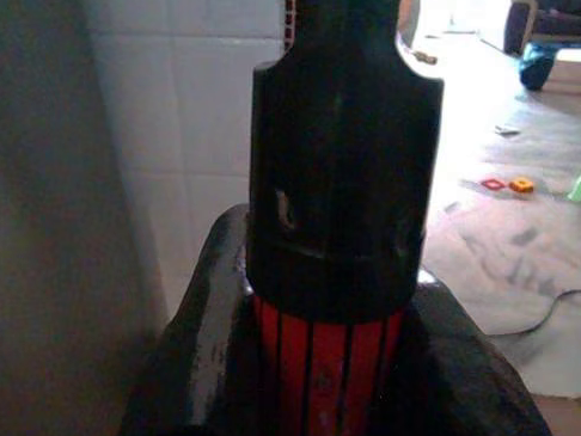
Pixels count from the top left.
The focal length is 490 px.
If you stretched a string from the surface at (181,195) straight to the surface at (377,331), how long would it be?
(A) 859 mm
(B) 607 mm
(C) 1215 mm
A
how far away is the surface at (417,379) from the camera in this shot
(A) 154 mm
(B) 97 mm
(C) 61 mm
C
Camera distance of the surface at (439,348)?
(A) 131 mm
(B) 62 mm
B
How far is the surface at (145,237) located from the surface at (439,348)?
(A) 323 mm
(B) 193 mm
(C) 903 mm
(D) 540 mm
C
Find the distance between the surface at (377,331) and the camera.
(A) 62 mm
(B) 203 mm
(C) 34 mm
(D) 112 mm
A
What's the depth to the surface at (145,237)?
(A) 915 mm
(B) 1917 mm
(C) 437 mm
A
